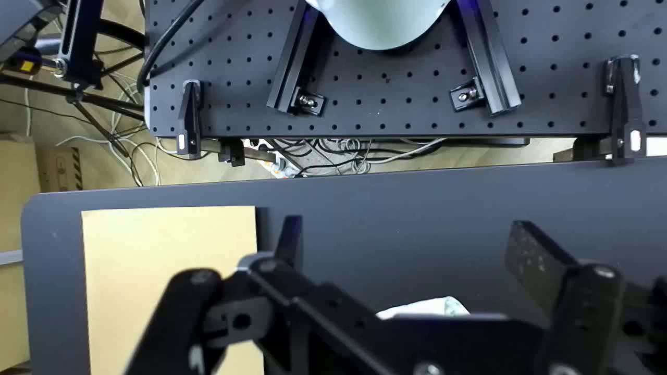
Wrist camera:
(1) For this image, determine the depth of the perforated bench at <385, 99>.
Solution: Around 48.5 centimetres
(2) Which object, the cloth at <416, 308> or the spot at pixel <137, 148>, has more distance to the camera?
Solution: The spot at pixel <137, 148>
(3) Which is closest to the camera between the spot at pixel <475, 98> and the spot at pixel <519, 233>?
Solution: The spot at pixel <519, 233>
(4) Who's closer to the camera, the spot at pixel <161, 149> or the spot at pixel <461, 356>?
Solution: The spot at pixel <461, 356>
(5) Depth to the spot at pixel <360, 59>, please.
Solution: Around 49.0 centimetres
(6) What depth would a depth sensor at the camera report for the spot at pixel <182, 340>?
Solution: Around 8.5 centimetres
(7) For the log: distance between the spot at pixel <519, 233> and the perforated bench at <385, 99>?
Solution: Around 35.8 centimetres
